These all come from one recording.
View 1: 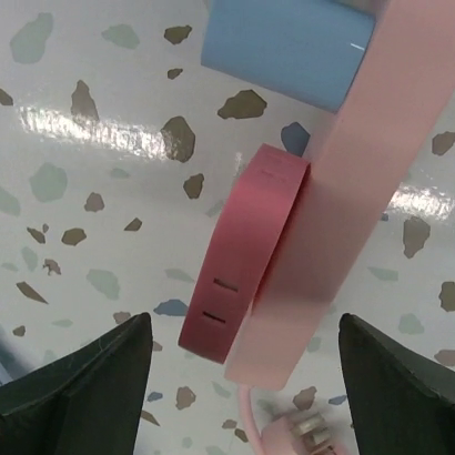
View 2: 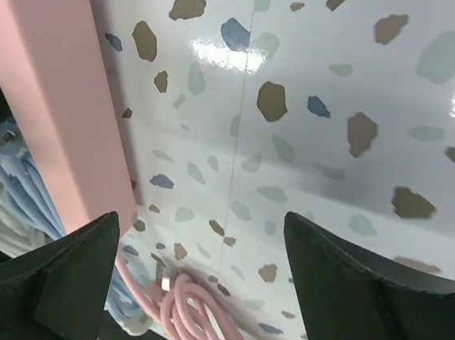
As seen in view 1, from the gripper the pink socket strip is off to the right.
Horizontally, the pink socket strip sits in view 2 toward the left.
